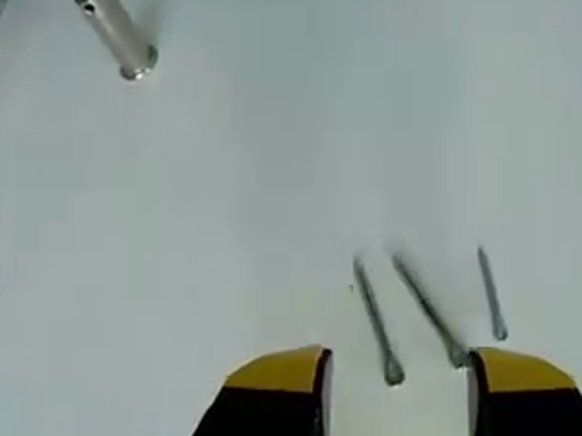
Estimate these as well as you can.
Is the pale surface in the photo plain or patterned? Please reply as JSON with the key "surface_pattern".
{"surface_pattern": "plain"}
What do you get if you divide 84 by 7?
12
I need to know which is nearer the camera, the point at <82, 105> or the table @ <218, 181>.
The table @ <218, 181>
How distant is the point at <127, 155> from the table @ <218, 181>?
0.057 meters
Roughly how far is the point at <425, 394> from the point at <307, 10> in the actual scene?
0.204 meters
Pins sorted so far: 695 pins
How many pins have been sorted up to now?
695 pins
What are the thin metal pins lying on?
The thin metal pins are lying on a plain, pale surface.
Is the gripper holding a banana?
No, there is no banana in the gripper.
